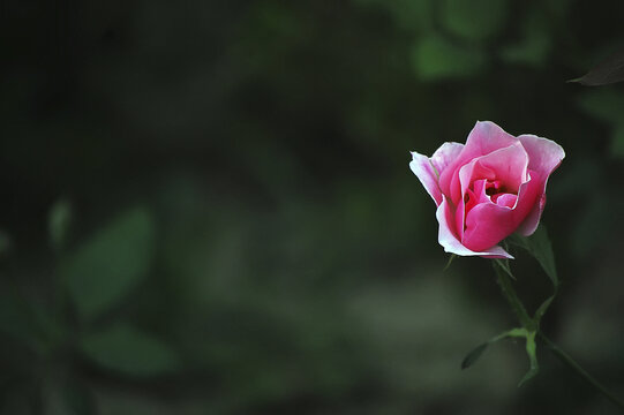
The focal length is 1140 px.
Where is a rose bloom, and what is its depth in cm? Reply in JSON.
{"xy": [488, 187], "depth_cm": 41.3}
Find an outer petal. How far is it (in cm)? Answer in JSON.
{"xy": [544, 167], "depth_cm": 40.3}
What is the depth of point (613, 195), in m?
0.573
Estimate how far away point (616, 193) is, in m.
0.574
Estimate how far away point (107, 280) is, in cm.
61.2
